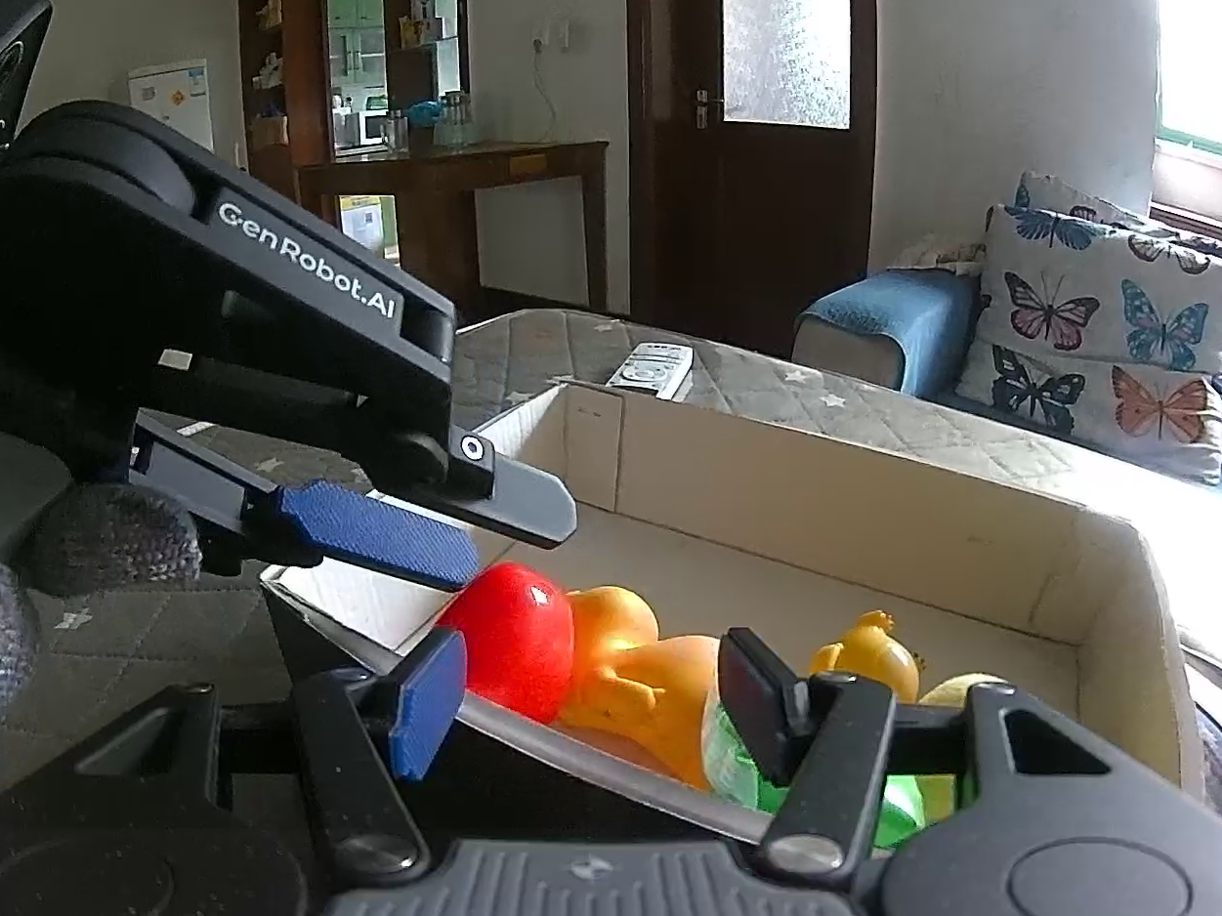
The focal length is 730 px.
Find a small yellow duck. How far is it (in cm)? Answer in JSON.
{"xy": [870, 650], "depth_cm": 22.0}
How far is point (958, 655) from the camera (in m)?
0.27
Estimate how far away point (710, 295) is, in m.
2.42
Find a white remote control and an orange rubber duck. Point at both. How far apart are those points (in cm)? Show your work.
White remote control: at (651, 367), depth ≈ 52.9 cm
Orange rubber duck: at (641, 670), depth ≈ 20.9 cm
Offset in the image plane ≈ 13.5 cm
Depth offset = 52.9 − 20.9 = 32.0 cm
Straight-line distance = √(offset in the image plane² + depth offset²) = √(13.5² + 32.0²) = 34.7 cm
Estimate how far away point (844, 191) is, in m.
2.00
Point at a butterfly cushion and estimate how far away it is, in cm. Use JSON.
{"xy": [1110, 338], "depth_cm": 117.3}
